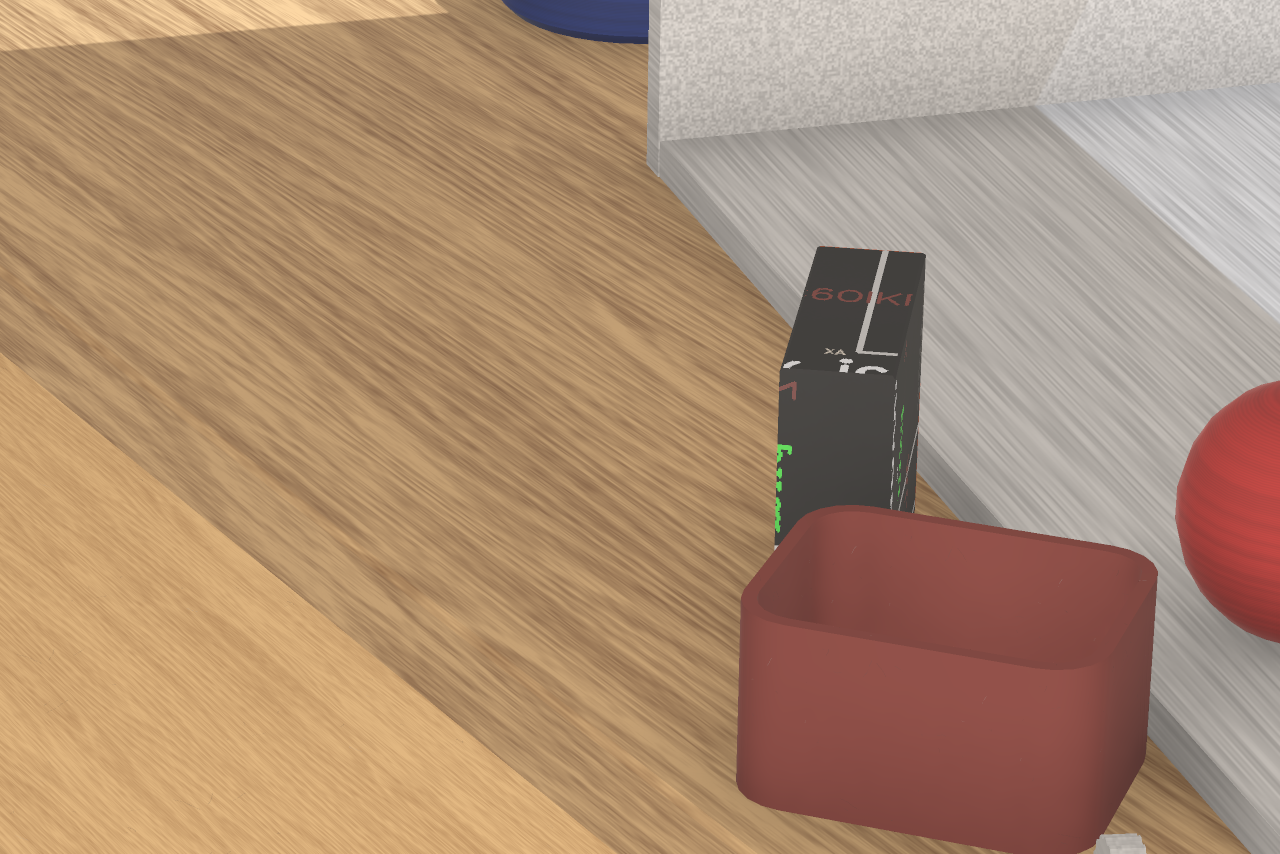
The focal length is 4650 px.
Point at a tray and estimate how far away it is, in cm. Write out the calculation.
Location: (943, 704)
Endpoints: (740, 647), (1148, 713)
Span in pixels = sqrt((1148 - 740)^2 + (713 - 647)^2) = 413 px
Physical span ≈ 10.3 cm
Distance = focal length * physical span / span in pixels = 4650 * 10.3 / 413 = 116.0 cm
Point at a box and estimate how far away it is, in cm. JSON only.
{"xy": [851, 386], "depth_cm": 115.6}
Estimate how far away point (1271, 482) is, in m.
1.13
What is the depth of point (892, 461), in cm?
116.4
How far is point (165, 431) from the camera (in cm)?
132.8
